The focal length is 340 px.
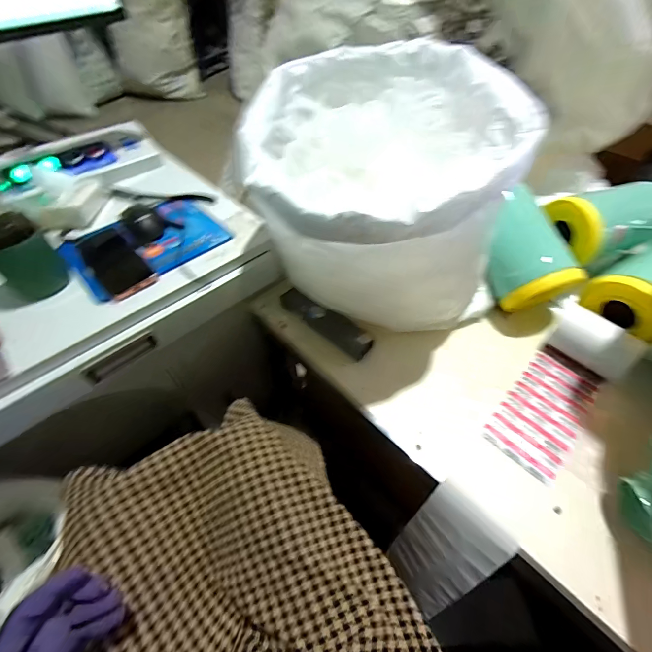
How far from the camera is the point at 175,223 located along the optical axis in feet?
2.13

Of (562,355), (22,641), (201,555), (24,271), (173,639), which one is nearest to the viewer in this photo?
(22,641)

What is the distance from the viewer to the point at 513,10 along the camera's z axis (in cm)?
57.7

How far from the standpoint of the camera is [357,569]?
0.40 m

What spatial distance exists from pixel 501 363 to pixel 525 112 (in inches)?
15.09

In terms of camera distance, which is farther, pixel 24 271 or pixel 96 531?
pixel 24 271

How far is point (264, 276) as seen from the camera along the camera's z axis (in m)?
0.64

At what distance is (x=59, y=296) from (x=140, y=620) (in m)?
0.46

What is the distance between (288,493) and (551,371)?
0.48 meters

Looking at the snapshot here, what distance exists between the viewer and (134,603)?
1.201 ft

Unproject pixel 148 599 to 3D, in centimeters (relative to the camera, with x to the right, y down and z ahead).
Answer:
(-19.6, 30.1, 37.5)

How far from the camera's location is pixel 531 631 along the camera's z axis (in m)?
0.65

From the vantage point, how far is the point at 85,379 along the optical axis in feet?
1.61

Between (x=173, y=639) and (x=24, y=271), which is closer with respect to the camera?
(x=173, y=639)

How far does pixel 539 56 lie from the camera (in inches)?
23.82

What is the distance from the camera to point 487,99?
0.39 m

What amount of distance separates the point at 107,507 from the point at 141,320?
0.26 m

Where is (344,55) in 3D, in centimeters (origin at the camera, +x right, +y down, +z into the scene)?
(2.9, -41.4, 50.9)

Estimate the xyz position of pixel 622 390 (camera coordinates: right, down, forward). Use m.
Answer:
(0.613, 0.133, 0.695)

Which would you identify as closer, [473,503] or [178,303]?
[473,503]

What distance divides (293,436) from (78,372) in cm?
32.3

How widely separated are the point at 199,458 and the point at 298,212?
1.144 feet

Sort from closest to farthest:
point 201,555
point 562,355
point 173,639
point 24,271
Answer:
point 173,639 → point 201,555 → point 24,271 → point 562,355
